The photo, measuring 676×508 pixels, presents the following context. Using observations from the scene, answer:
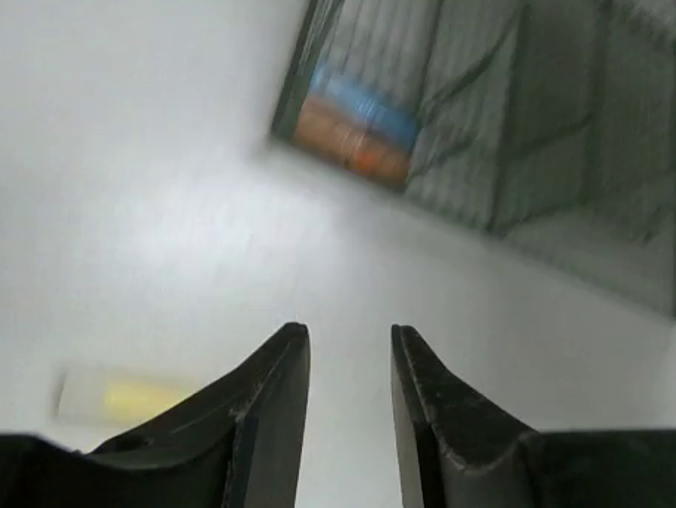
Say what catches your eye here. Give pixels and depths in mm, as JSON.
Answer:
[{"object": "yellow marker", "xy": [117, 395], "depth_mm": 285}]

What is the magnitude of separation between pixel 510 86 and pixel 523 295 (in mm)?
165

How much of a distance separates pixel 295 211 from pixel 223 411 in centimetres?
26.5

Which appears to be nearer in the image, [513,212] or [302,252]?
[302,252]

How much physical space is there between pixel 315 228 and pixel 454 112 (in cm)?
14.5

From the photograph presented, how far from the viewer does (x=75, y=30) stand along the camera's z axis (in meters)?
0.32

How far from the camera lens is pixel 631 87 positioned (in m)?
0.52

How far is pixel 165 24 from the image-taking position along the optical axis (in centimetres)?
33.7

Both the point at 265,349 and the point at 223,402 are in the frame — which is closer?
the point at 223,402

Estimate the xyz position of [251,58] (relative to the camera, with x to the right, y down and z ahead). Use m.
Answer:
(-0.052, -0.119, 0.357)

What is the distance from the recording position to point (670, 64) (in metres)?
0.55

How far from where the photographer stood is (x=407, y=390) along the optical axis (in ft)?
0.31

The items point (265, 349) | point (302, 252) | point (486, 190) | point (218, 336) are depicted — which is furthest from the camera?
point (486, 190)

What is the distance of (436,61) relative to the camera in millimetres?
418

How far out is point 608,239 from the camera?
1.528 feet

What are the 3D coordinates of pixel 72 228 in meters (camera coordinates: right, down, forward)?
(-0.131, -0.012, 0.293)

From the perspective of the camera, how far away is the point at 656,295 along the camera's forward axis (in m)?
0.48
